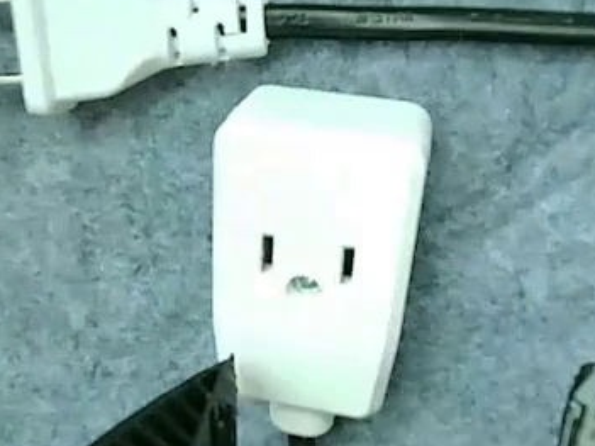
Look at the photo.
depth of the surface at 314,175
(in centimetres) Estimated at 10.8 centimeters.
Quick one: depth of the surface at 592,424 (centimetres)? Its depth is about 10.3 centimeters.
need distance the surface at 160,224 to the surface at 483,409
(in centimetres) About 6.6 centimeters apart.
How far does the surface at 334,73 lie from the point of view of this shot (centimetres)? It's about 12.2 centimeters away.
How far is the surface at 416,97 from the surface at 592,424 (centimetres)? Best guess: 5.5 centimeters.
From this vantage point, how far off is the surface at 416,97 (centimetres)? I'd estimate 12.1 centimeters.
Judging from the image, how far is the surface at 314,175 from the surface at 121,382 (centimetres)? Roughly 6.5 centimeters in a straight line.
How far is the surface at 483,409 from where the picture was taken (centimetres)? The depth is 13.5 centimeters.
